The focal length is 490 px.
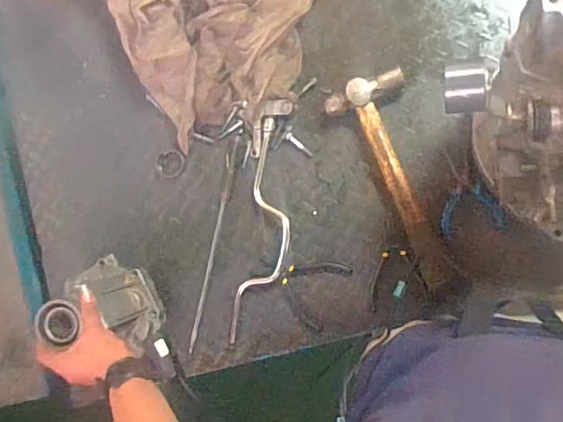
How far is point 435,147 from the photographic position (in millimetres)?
777

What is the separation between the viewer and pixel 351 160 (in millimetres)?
804

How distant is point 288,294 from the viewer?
0.802 metres

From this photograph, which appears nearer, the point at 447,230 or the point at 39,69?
the point at 447,230

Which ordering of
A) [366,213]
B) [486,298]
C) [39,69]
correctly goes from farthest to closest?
[39,69]
[366,213]
[486,298]

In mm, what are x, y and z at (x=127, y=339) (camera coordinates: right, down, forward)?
(-245, 205, 795)

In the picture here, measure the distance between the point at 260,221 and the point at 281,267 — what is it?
8.6cm

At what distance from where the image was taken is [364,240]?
0.793 metres

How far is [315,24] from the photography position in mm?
824

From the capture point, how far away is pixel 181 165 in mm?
856

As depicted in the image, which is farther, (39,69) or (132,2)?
(39,69)

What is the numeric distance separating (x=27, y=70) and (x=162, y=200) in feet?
1.073

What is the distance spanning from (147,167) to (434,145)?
19.26 inches

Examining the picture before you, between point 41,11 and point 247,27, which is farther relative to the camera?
point 41,11

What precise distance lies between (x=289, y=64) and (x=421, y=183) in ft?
0.977

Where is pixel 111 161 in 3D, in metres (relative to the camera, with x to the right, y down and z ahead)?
(-0.297, -0.087, 0.875)

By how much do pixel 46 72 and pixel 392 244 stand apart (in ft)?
2.204

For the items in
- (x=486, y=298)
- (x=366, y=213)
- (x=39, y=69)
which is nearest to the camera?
(x=486, y=298)

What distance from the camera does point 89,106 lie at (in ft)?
2.890

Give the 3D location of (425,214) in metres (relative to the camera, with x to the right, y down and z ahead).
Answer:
(0.227, 0.006, 0.759)

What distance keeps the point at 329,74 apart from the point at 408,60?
0.444 ft

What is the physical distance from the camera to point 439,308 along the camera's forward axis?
74.4 cm

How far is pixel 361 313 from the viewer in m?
0.785
